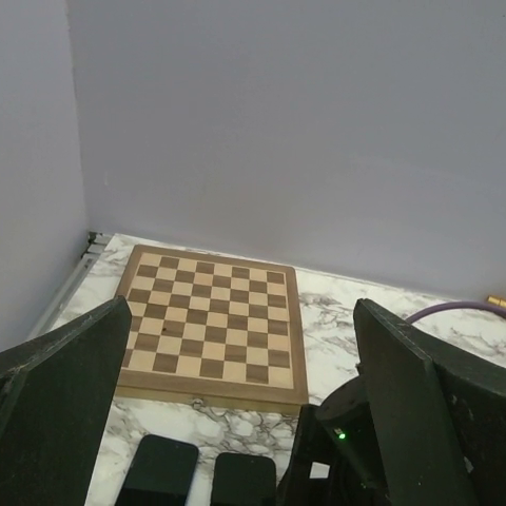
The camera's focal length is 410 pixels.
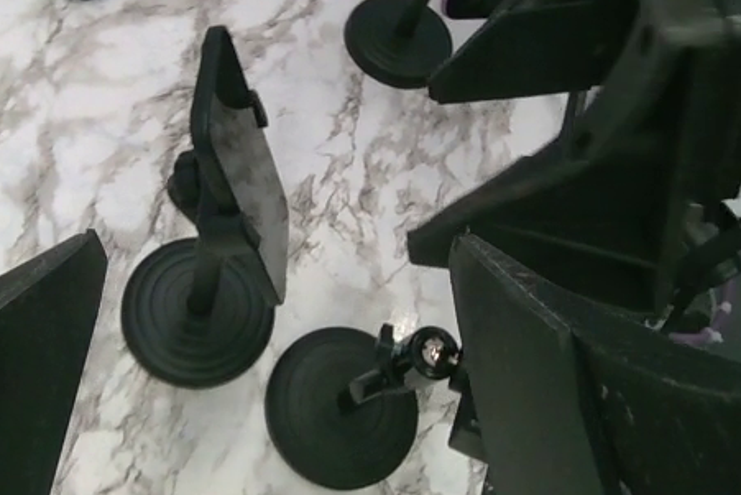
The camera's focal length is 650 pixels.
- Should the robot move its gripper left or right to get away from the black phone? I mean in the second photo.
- Right
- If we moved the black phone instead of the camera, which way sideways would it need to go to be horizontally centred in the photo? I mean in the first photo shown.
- Right
